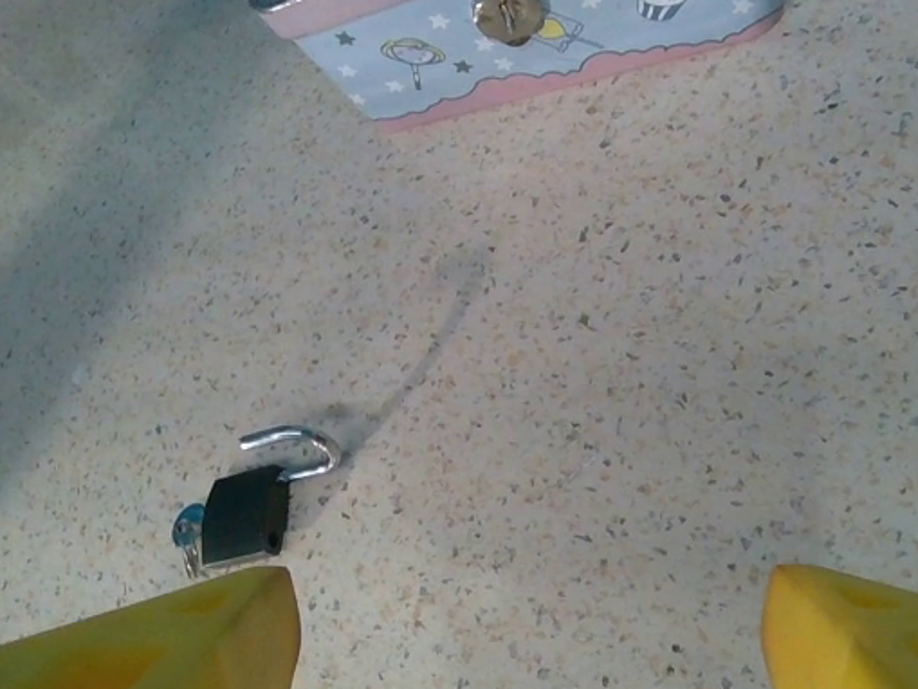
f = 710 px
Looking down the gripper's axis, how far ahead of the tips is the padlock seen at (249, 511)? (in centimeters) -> approximately 12.2 centimeters
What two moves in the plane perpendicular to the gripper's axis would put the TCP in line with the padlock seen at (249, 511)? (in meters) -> left: 0.094 meters; down: 0.087 meters
